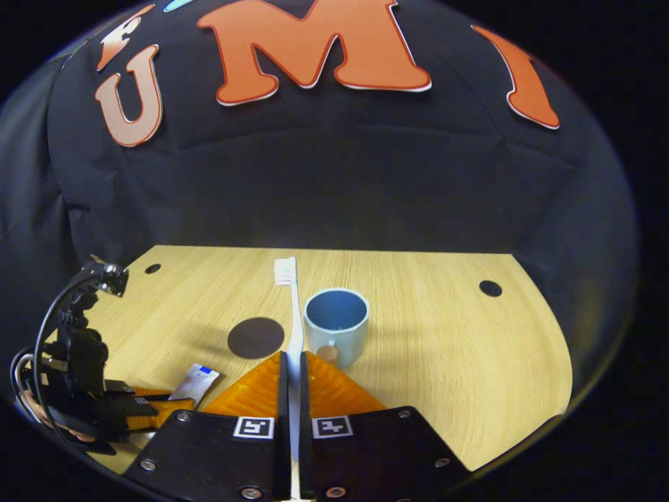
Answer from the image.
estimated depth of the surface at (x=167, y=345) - 32.3 centimeters
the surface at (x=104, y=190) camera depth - 48.0 centimeters
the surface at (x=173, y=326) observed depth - 36.8 centimeters
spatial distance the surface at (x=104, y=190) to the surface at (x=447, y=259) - 110.2 centimeters
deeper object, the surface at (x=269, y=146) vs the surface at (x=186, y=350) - the surface at (x=269, y=146)
